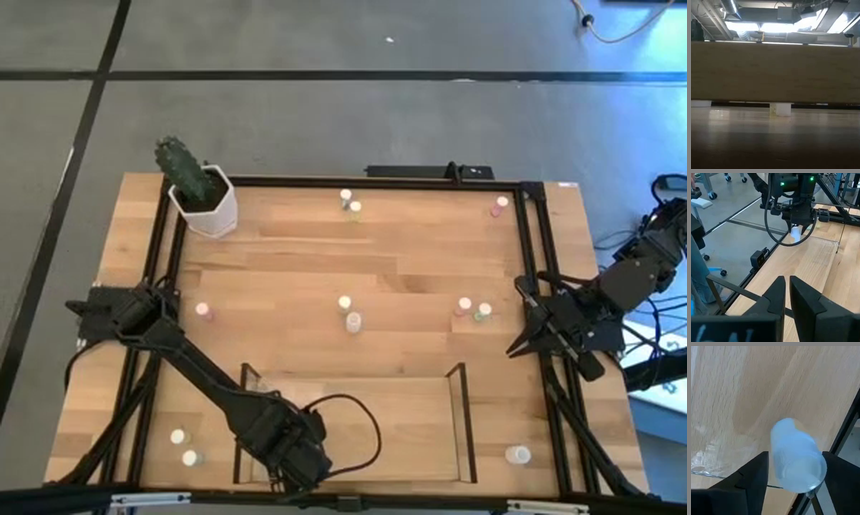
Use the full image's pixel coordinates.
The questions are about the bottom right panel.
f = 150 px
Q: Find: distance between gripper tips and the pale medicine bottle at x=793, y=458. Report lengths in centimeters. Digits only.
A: 1.8
